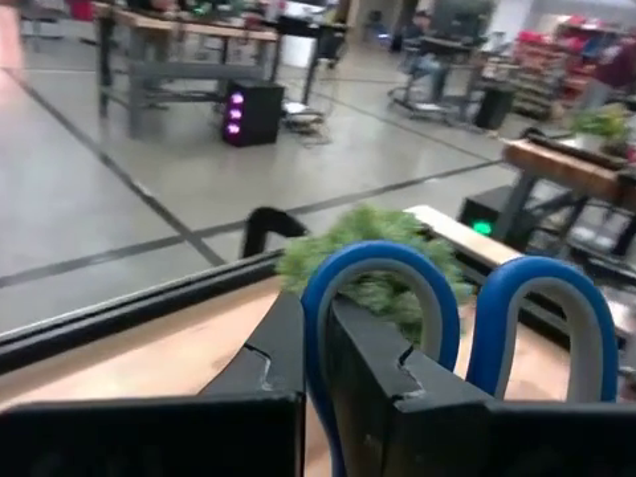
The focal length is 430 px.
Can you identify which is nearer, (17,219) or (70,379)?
(70,379)

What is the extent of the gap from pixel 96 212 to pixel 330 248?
7.593 ft

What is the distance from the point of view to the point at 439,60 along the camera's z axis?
17.768 ft

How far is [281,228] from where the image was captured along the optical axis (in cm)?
52.2

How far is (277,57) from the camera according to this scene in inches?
149.76

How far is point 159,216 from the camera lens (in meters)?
2.377

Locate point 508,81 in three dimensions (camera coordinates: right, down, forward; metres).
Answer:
(2.295, -1.902, 5.347)

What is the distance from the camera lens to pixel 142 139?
331.2cm

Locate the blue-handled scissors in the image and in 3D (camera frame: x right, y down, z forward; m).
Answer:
[449,318], at (0.031, 0.019, 0.104)

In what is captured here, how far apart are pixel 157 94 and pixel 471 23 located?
3.692 meters

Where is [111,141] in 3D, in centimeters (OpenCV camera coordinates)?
(-157.1, -74.3, 316.7)

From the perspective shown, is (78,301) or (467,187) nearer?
(78,301)

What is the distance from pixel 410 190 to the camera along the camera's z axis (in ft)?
11.487

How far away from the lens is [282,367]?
0.067 meters

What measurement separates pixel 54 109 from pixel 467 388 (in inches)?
168.78

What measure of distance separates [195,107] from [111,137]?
1204 millimetres

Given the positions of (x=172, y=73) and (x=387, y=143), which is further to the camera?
(x=387, y=143)

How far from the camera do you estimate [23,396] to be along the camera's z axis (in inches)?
11.14
